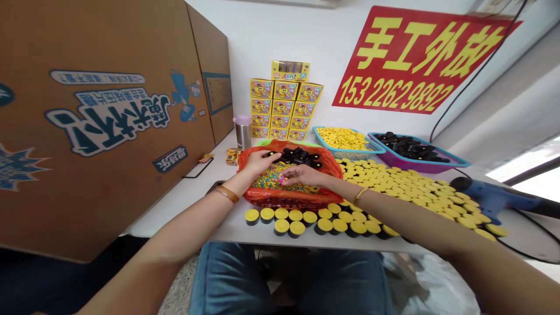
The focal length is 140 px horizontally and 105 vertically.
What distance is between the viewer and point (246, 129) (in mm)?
595

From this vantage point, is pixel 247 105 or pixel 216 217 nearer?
pixel 216 217

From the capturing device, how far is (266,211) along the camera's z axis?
0.319 meters

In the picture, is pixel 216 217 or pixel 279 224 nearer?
pixel 216 217

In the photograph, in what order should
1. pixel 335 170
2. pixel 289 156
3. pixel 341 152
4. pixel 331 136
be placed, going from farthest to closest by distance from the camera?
pixel 331 136, pixel 341 152, pixel 289 156, pixel 335 170

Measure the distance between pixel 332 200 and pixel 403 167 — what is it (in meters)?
0.471

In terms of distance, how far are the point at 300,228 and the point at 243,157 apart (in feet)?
0.984

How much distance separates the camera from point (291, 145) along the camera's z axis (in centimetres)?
59.1

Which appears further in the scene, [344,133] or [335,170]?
[344,133]

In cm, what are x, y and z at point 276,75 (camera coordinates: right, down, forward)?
(0.4, -48.3, 61.3)

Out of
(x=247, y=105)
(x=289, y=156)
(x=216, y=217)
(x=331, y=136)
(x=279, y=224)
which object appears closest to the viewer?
(x=216, y=217)

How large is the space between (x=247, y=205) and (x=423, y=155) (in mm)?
845

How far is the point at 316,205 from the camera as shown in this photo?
33.8 cm

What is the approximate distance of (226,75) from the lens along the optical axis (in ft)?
2.268

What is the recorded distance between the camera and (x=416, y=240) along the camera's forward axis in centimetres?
21.5

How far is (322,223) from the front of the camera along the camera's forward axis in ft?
1.006

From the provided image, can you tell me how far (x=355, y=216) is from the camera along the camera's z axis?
12.94 inches

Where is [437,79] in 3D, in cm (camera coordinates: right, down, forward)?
(80.1, -51.7, 68.6)

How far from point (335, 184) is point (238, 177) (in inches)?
8.45

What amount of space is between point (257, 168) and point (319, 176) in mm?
152

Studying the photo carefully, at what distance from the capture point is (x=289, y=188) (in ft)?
1.418

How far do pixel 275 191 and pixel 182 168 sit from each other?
0.329 metres

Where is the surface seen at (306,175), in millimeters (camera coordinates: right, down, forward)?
(77, 58, 347)
